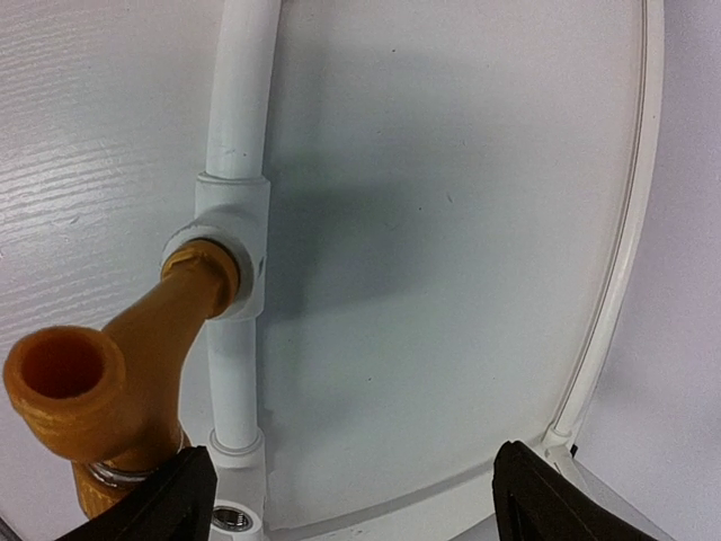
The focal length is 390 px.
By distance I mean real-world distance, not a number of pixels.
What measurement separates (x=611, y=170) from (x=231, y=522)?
0.438 meters

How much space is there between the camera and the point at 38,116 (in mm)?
126

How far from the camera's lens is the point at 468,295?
0.924ft

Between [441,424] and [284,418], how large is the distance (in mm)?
154

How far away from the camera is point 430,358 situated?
0.938ft

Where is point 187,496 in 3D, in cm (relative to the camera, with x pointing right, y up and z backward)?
(-4.0, -5.4, -7.7)

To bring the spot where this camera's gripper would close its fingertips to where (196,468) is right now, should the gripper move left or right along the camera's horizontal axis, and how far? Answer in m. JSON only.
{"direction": "left", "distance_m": 0.041}

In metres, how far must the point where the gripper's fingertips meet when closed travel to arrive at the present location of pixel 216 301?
0.070

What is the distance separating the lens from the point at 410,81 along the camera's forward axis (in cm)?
20.3

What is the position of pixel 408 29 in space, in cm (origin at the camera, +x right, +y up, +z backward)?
(3.2, 13.8, -19.1)

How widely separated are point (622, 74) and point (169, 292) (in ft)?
1.414

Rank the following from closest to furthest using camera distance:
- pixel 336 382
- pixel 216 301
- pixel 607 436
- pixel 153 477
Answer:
pixel 153 477
pixel 216 301
pixel 336 382
pixel 607 436

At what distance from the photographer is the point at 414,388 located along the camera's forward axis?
290 mm

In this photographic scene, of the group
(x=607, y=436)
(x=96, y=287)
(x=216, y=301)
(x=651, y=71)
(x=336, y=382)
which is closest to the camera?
(x=216, y=301)

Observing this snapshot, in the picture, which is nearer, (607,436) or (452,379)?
(452,379)

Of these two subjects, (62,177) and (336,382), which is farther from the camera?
(336,382)

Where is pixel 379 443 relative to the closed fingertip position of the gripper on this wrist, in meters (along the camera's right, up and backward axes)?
(0.020, -0.089, -0.202)

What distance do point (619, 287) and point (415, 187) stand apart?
30.5cm

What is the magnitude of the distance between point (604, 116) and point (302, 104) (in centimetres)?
29.6

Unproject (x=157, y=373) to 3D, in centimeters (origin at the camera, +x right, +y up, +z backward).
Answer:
(-4.1, -2.2, -7.3)

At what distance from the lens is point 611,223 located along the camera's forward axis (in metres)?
0.354

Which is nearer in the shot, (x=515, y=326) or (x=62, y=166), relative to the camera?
(x=62, y=166)

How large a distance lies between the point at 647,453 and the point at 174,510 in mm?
672

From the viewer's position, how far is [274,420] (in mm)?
241

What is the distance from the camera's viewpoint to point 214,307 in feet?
0.402

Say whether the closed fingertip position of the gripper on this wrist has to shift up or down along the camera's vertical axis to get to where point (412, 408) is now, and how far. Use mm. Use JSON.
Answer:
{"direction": "down", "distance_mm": 59}

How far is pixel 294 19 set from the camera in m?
0.164
